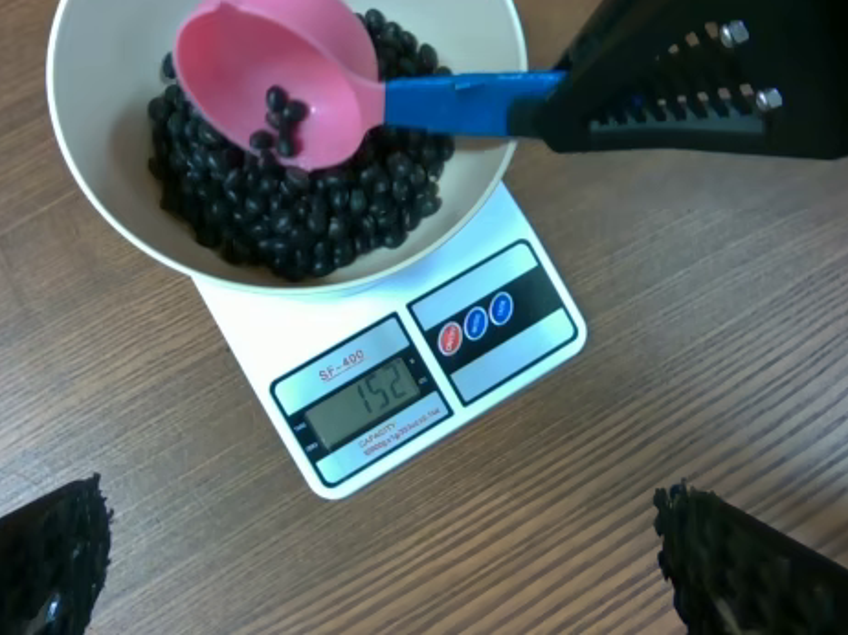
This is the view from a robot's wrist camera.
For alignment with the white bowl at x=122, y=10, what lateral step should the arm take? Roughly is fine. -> Left: 4 inches
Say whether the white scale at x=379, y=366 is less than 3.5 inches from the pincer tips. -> No
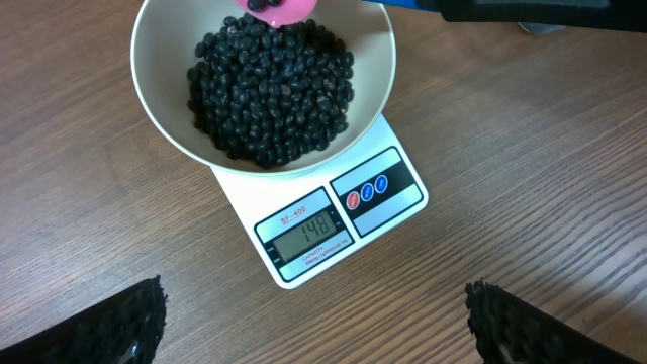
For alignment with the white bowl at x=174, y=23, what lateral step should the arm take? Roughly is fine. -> Left: 4 inches
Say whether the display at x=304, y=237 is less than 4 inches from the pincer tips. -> No
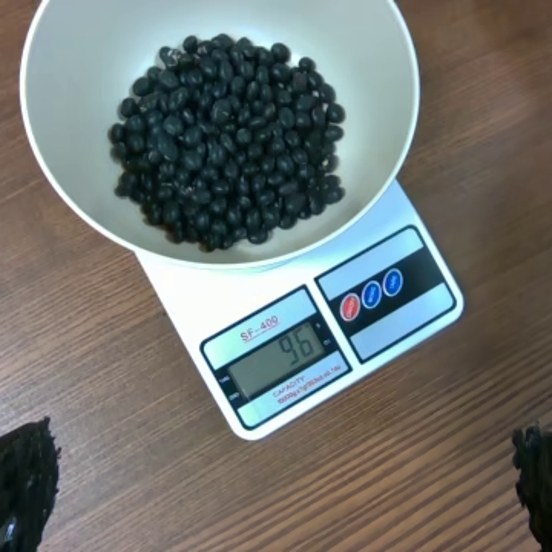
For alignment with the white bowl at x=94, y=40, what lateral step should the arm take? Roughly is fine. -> Left: 4 inches
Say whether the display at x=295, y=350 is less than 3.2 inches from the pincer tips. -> No
